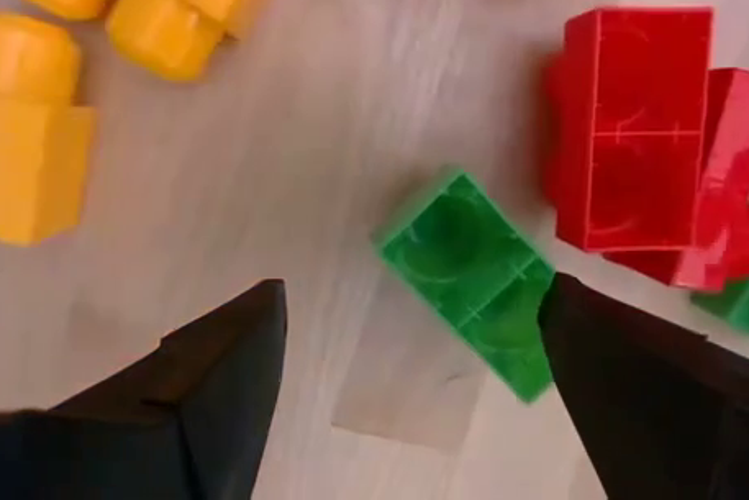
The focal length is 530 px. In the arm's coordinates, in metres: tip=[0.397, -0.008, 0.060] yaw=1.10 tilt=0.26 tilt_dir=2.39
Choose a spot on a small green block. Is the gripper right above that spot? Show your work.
Small green block: pixel (466, 279)
Where the gripper would land: (385, 253)
Gap right in the image ≈ 0.021 m
Gap up in the image ≈ -0.006 m
Image right, in the arm's axes = (cos(yaw), sin(yaw)) = (cos(1.10), sin(1.10)) = (0.454, 0.891)
Image up, in the arm's axes = (-sin(yaw), cos(yaw)) = (-0.891, 0.454)
Move = gap right * image right + gap up * image up = 0.021 * (0.454, 0.891) + (-0.006) * (-0.891, 0.454) = (0.015, 0.016) m
Goal = tip + move = (0.397, -0.008) + (0.015, 0.016) = (0.412, 0.008) m
Length of the move = sqrt(0.015^2 + 0.016^2) = 0.022 m
Lined up (within 0.02 m)? 0.022 >= 0.02, so no
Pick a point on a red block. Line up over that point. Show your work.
Red block: pixel (638, 131)
Where the gripper would land: (385, 253)
Gap right in the image ≈ 0.069 m
Gap up in the image ≈ 0.035 m
Image right, in the arm's axes = (cos(yaw), sin(yaw)) = (cos(1.10), sin(1.10)) = (0.454, 0.891)
Image up, in the arm's axes = (-sin(yaw), cos(yaw)) = (-0.891, 0.454)
Move = gap right * image right + gap up * image up = 0.069 * (0.454, 0.891) + 0.035 * (-0.891, 0.454) = (0.000, 0.077) m
Goal = tip + move = (0.397, -0.008) + (0.000, 0.077) = (0.397, 0.069) m
Length of the move = sqrt(0.000^2 + 0.077^2) = 0.077 m
Already lined up (within 0.02 m)? 0.077 >= 0.02, so no
